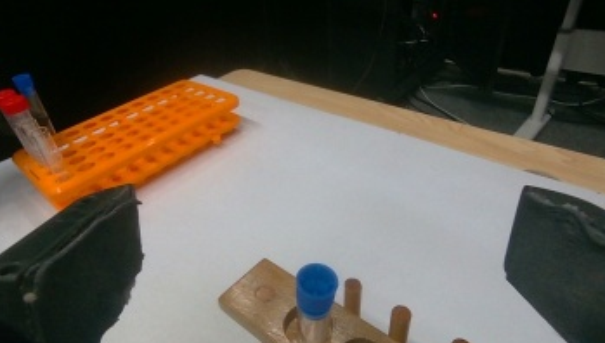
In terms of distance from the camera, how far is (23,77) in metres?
0.37

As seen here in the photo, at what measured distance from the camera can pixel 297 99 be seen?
2.006ft

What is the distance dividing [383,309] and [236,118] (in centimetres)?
31.0

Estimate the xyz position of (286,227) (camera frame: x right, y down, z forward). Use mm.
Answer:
(-15, 52, 346)

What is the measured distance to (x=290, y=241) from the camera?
0.33 metres

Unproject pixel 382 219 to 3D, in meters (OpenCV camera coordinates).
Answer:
(0.072, 0.044, 0.346)

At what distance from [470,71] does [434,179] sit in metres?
1.62

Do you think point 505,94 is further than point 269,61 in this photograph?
Yes

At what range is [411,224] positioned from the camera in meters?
0.34

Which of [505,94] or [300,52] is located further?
[505,94]

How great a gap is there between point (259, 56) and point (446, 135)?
1456 millimetres

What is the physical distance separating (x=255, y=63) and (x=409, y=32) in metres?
0.76

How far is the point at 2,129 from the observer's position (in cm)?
37.2

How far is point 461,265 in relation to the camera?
29.7 centimetres

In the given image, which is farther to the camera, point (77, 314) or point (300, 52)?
point (300, 52)

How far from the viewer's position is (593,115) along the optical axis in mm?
1668

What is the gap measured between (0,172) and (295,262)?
1.368 feet

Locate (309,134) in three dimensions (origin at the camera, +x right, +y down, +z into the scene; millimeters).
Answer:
(8, -47, 482)

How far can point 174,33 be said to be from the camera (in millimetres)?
1258

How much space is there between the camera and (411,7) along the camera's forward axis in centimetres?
188.8

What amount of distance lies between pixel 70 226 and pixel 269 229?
0.28m

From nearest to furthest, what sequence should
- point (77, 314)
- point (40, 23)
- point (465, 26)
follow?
point (77, 314), point (40, 23), point (465, 26)

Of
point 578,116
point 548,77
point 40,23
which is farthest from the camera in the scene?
point 578,116
